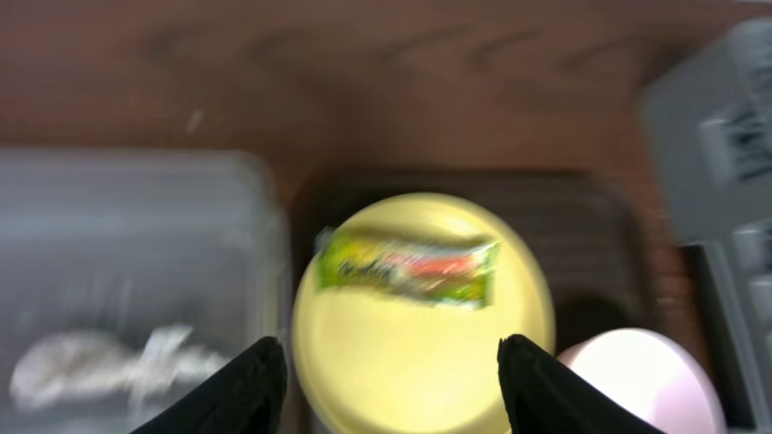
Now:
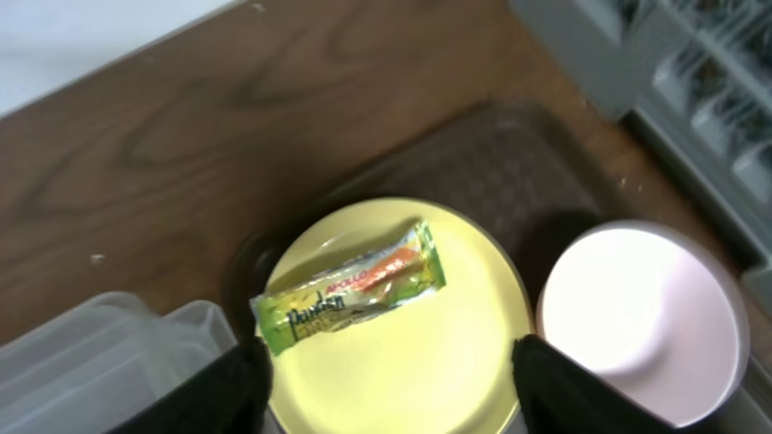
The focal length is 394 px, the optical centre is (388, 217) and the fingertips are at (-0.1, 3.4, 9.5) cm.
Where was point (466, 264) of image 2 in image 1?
[509, 300]
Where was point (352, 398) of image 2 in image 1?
[362, 362]
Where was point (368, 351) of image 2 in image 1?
[394, 330]
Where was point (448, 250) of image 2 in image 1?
[500, 280]
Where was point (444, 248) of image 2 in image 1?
[498, 278]
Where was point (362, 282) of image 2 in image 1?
[416, 268]
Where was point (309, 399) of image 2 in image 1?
[326, 346]
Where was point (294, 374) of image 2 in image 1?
[323, 317]
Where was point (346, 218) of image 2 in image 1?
[431, 206]
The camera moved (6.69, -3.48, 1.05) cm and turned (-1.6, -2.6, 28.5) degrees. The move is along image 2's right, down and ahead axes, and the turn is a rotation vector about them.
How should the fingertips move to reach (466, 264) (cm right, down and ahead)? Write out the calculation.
Same point in image 1: (509, 300)
Lens distortion: small
With the camera's turn undone = (509, 300) rotated by (1.6, 2.6, -28.5) degrees = (551, 217)
Parallax in x = 551 - 466 = 85 px
Pixels from centre = 551 - 388 = 163 px
Depth = (focal length * move right - pixels from centre * move ahead) / parallax = (394 * 6.69 - 163 * 1.05) / 85 = (2635.86 - 171.15) / 85 = 2464.71 / 85 = 29.0 cm
Right of the camera = (x - centre x) * depth / focal length = (466 - 388) * 29.0 / 394 = 5.7 cm
Down from the camera = (y - centre y) * depth / focal length = (264 - 217) * 29.0 / 394 = 3.5 cm
Offset = (right, down, depth) - fingertips = (5.7, 3.5, 29.0) - (-0.1, 3.4, 9.5) = (5.8, 0.1, 19.5) cm
Between the fingers? no
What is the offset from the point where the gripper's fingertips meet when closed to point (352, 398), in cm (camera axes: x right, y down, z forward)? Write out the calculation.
Same point in image 1: (362, 362)
Lens distortion: small
With the camera's turn undone = (362, 362) rotated by (1.6, 2.6, -28.5) degrees = (448, 341)
Parallax in x = 448 - 352 = 96 px
Pixels from centre = 448 - 388 = 60 px
Depth = (focal length * move right - pixels from centre * move ahead) / parallax = (394 * 6.69 - 60 * 1.05) / 96 = (2635.86 - 63) / 96 = 2572.86 / 96 = 26.8 cm
Right of the camera = (x - centre x) * depth / focal length = (352 - 388) * 26.8 / 394 = -2.4 cm
Down from the camera = (y - centre y) * depth / focal length = (398 - 217) * 26.8 / 394 = 12.3 cm
Offset = (right, down, depth) - fingertips = (-2.4, 12.3, 26.8) - (-0.1, 3.4, 9.5) = (-2.3, 8.9, 17.3) cm
Between the fingers? no
